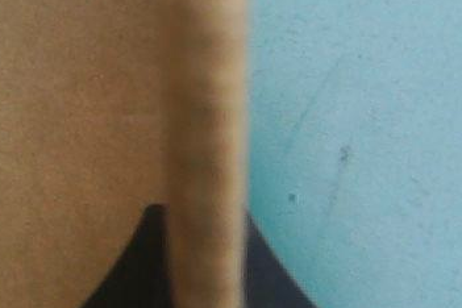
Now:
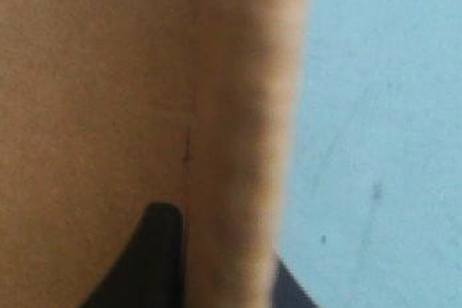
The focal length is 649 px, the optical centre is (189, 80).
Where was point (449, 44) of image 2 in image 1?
[420, 18]
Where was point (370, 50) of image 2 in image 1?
[343, 25]
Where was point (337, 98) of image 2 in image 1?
[310, 68]
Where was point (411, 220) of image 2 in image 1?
[376, 181]
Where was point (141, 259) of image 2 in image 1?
on the gripper
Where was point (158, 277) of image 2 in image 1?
on the gripper
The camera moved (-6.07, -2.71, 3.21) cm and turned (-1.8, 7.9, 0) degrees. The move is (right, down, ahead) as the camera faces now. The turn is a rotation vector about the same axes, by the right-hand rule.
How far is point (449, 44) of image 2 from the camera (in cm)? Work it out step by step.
Same point in image 1: (420, 18)
Lens distortion: small
Corrected for the turn = (420, 18) rotated by (1.8, -7.9, 0) degrees = (324, 0)
Parallax in x = 324 - 449 = -125 px
Pixels from centre = 324 - 189 = 135 px
Depth = (focal length * move right - pixels from centre * move ahead) / parallax = (649 * (-6.07) - 135 * 3.21) / (-125) = (-3939.43 - 433.35) / (-125) = -4372.78 / (-125) = 35.0 cm
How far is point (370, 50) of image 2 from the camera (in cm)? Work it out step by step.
Same point in image 1: (343, 25)
Lens distortion: small
Corrected for the turn = (343, 25) rotated by (1.8, -7.9, 0) degrees = (251, 6)
Parallax in x = 251 - 370 = -119 px
Pixels from centre = 251 - 189 = 62 px
Depth = (focal length * move right - pixels from centre * move ahead) / parallax = (649 * (-6.07) - 62 * 3.21) / (-119) = (-3939.43 - 199.02) / (-119) = -4138.45 / (-119) = 34.8 cm
